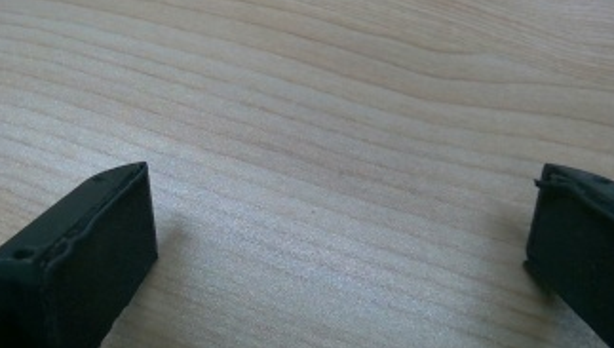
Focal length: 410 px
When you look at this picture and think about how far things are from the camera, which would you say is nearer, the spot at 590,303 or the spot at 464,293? The spot at 590,303 is the nearer one.
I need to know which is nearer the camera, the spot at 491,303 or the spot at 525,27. Looks like the spot at 491,303.
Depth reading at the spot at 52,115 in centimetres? The spot at 52,115 sits about 11.5cm away.
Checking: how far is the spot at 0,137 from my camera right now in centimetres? Looks like 11.2cm.
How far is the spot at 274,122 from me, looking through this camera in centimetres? About 11.4cm.
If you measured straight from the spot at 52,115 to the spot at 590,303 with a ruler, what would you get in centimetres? Just about 13.4cm.
